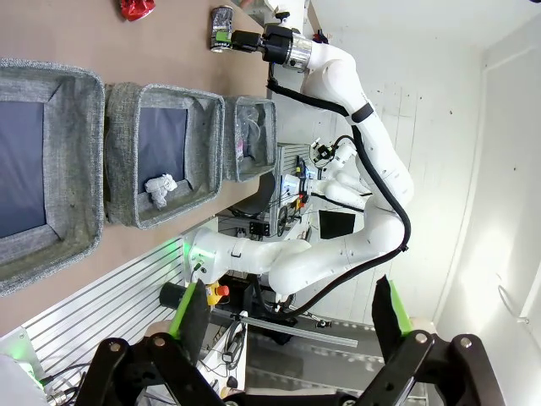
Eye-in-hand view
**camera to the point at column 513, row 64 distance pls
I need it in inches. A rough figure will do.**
78

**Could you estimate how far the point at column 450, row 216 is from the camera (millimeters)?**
3227

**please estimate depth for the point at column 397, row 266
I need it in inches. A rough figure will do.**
142

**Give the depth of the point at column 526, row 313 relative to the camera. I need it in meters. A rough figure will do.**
1.54

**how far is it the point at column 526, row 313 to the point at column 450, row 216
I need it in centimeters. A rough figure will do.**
184

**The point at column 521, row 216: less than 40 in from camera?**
No.

